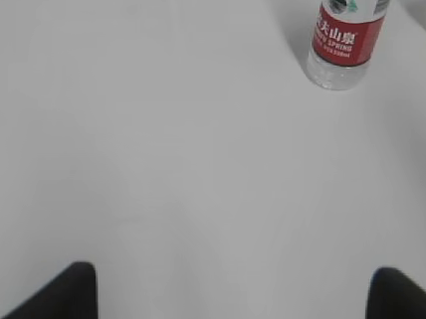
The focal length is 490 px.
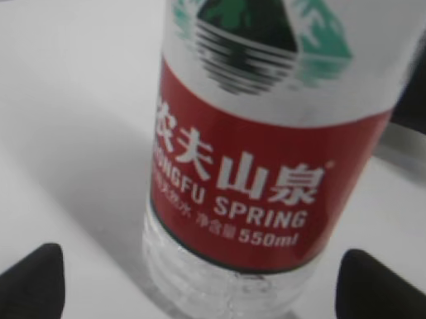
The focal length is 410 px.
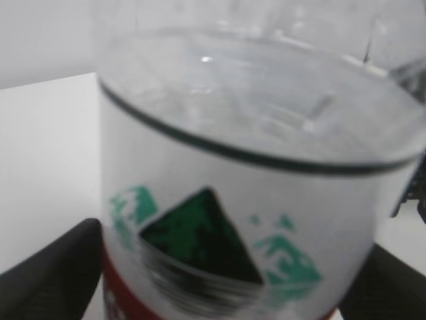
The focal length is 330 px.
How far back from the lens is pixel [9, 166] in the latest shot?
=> Approximately 22.1 centimetres
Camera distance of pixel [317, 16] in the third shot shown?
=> Approximately 35.2 centimetres
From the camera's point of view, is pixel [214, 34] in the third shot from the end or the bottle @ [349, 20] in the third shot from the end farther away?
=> Pixel [214, 34] in the third shot from the end
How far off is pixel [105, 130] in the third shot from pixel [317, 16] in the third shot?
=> Approximately 25.0 centimetres
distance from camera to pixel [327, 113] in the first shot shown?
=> Approximately 47.9 centimetres
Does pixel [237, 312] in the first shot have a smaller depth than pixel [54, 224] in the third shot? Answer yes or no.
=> No
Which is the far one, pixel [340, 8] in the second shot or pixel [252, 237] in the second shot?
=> Pixel [252, 237] in the second shot
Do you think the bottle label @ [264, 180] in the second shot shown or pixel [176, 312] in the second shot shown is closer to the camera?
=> The bottle label @ [264, 180] in the second shot shown
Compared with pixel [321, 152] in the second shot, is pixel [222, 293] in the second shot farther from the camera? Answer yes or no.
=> Yes
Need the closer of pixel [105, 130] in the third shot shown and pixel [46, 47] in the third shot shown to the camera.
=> Pixel [105, 130] in the third shot shown
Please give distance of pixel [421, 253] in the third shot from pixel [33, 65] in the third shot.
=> Approximately 38.0 centimetres
